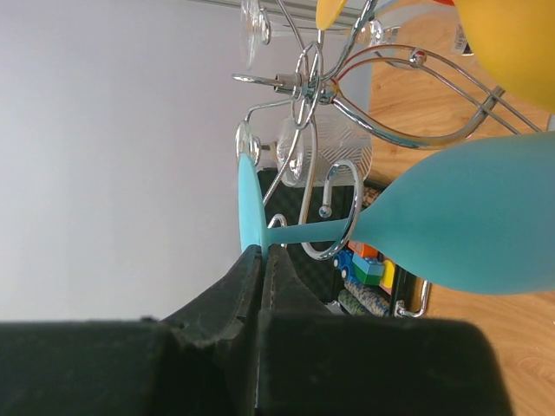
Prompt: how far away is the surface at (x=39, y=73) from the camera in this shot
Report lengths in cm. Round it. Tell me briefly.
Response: Depth: 69 centimetres.

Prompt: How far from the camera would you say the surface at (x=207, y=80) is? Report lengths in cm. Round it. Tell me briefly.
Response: It's roughly 77 centimetres from the lens.

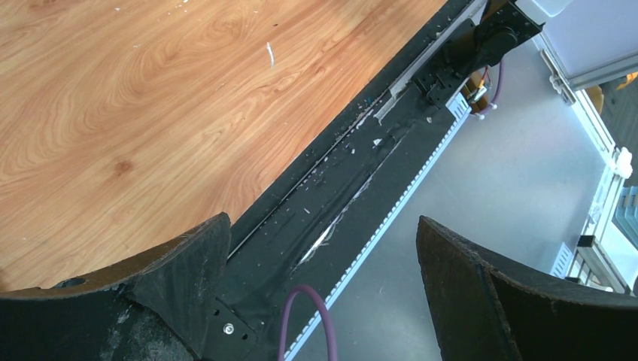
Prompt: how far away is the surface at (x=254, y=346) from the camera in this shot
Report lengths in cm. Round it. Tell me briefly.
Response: Depth: 34 centimetres.

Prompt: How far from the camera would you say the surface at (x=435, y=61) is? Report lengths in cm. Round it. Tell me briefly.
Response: It's roughly 52 centimetres from the lens.

